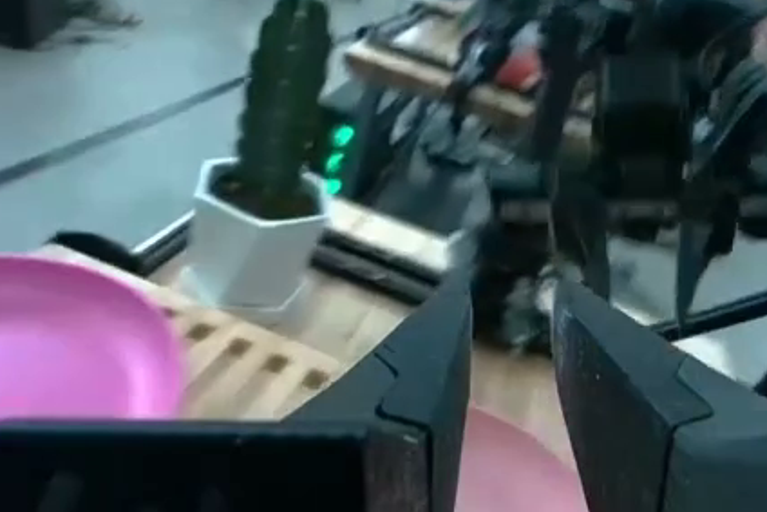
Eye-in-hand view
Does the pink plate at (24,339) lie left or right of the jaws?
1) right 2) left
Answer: 2)
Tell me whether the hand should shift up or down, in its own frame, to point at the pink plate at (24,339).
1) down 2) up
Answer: 1)
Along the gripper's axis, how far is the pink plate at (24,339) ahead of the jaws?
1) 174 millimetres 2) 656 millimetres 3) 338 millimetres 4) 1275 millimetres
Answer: 1)
